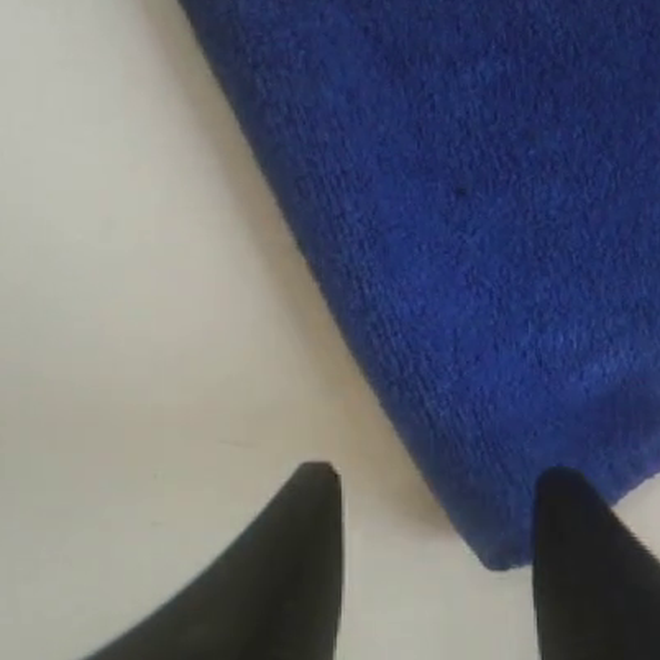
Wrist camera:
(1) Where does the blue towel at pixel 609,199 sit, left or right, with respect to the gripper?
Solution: Right.
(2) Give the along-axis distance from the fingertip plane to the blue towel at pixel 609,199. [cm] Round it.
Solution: About 5 centimeters.
